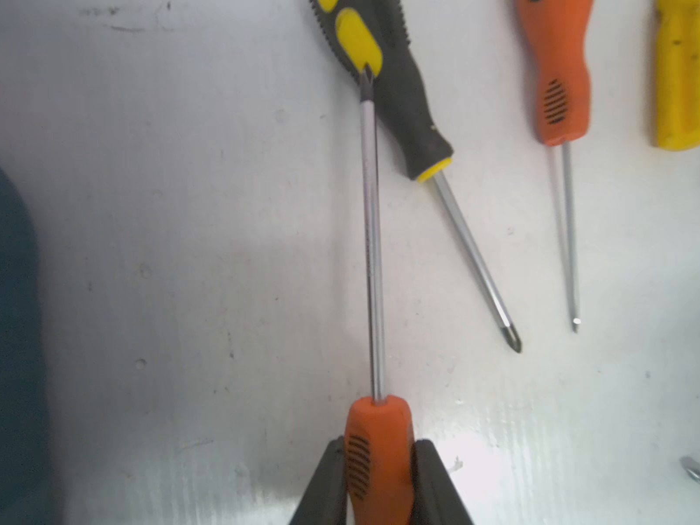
> Camera-to-pixel (358, 440) range, in m? Answer in JSON.
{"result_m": 0.090}
> Depth reading at pixel (658, 454), in m? Answer in JSON.
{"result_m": 0.118}
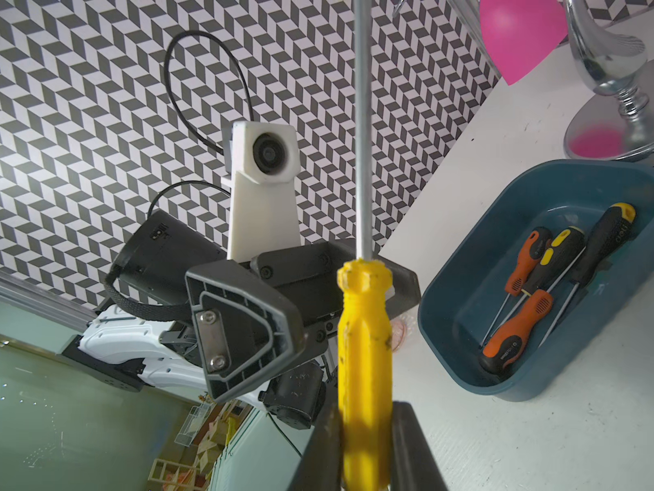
> Camera-to-pixel (77, 139) range, in m? Answer in JSON.
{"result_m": 0.505}
> Depth reading at pixel (589, 29), in m? Answer in JSON.
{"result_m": 0.246}
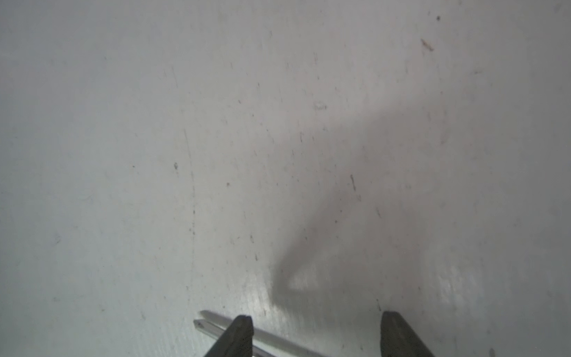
> Camera-to-pixel (352, 121) range, in m? Answer in JSON.
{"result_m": 0.090}
> Depth reading at pixel (274, 315), in m? Answer in JSON.
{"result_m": 0.105}
